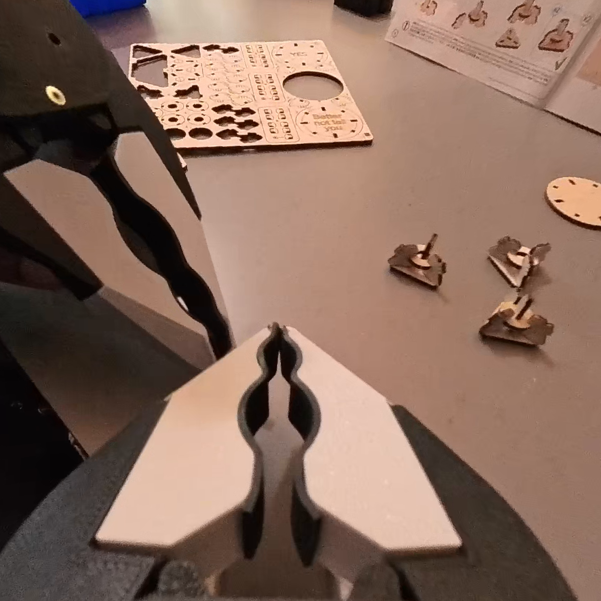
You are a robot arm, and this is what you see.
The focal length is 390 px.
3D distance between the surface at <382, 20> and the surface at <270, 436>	50.1 cm
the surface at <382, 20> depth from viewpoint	49.6 cm
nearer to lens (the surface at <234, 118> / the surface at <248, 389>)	The surface at <248, 389>
